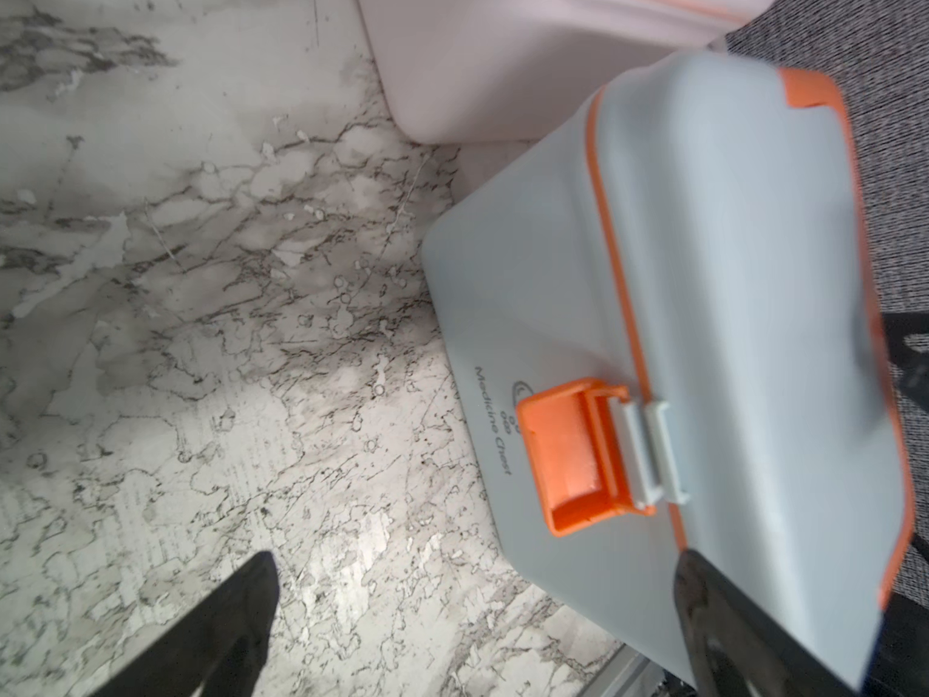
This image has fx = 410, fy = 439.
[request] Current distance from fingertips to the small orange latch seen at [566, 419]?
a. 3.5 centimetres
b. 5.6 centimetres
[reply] b
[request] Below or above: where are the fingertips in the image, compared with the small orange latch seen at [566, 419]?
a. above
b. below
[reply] b
